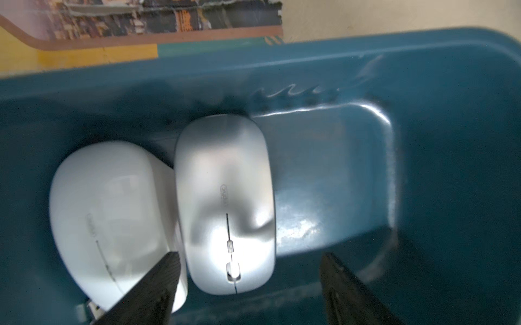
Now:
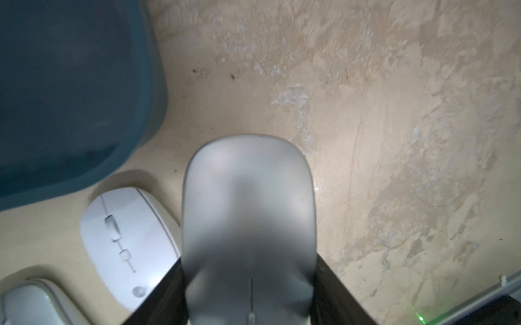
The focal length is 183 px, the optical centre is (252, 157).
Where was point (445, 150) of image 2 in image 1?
out of view
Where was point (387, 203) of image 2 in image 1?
out of view
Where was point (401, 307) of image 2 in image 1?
out of view
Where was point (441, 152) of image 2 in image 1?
out of view
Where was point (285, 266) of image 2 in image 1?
moved
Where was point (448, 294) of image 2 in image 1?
out of view
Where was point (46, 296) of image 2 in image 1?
out of view
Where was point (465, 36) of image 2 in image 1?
out of view
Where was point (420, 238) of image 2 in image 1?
out of view
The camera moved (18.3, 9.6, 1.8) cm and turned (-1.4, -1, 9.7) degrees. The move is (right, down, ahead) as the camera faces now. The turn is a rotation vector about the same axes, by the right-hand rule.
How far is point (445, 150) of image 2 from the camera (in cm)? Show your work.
In image 1: out of view, so can't triangulate
Depth by eye ≈ 18.0 cm
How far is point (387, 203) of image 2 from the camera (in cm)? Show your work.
In image 1: out of view, so can't triangulate
Depth by eye ≈ 18.0 cm
